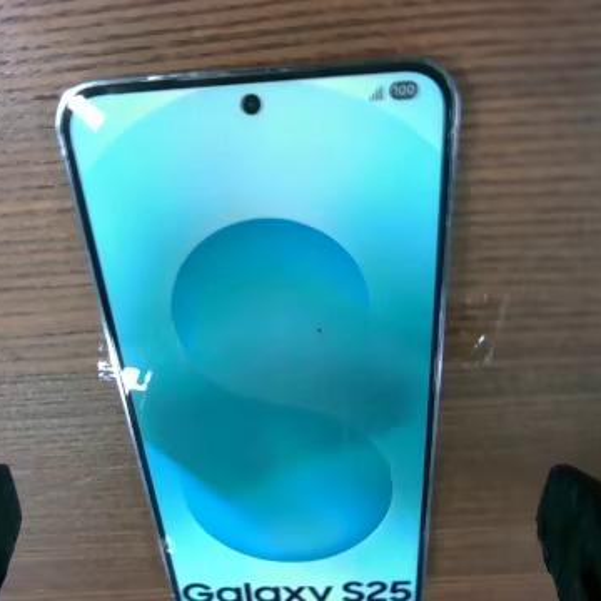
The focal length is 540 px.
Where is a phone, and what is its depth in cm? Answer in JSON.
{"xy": [262, 176], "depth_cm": 9.9}
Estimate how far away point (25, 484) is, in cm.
14.3
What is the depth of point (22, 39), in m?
0.097
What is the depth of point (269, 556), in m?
0.144
